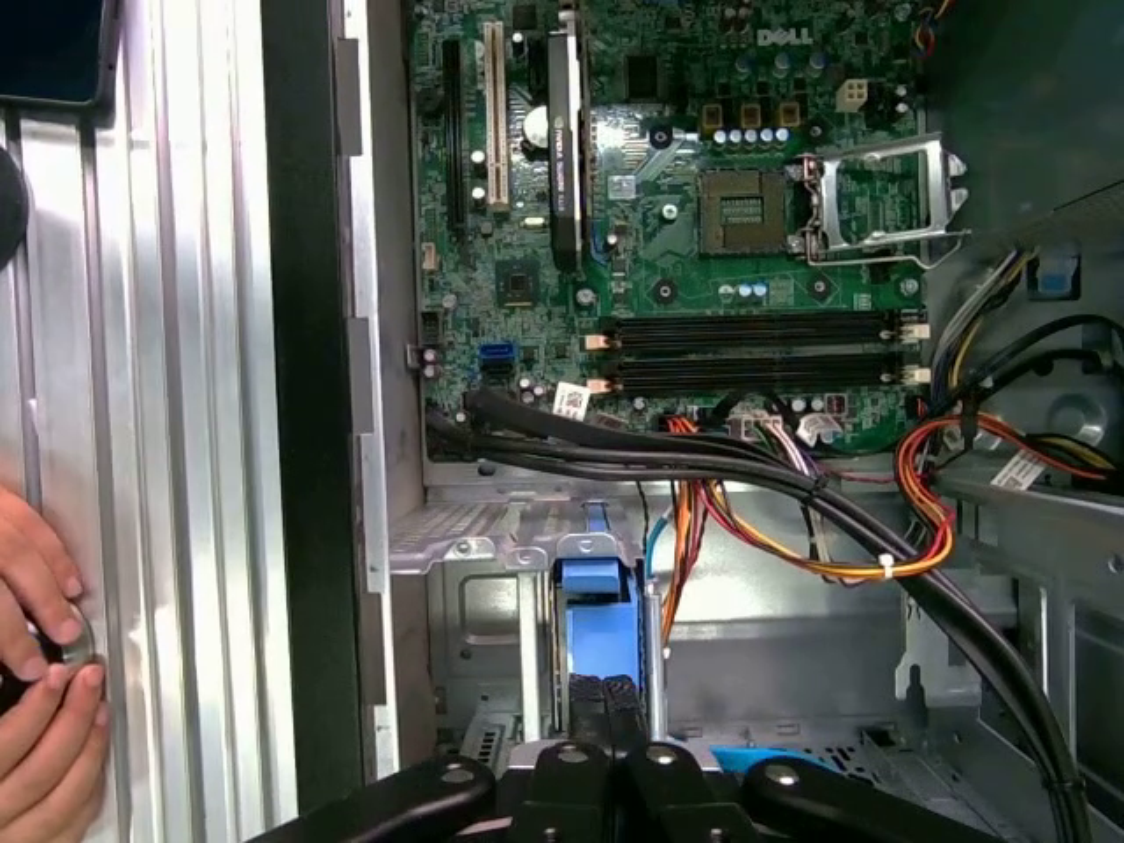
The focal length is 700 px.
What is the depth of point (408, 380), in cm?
32.1
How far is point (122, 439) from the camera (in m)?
0.36
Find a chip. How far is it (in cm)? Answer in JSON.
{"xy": [740, 202], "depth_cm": 33.4}
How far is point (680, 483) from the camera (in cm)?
28.2
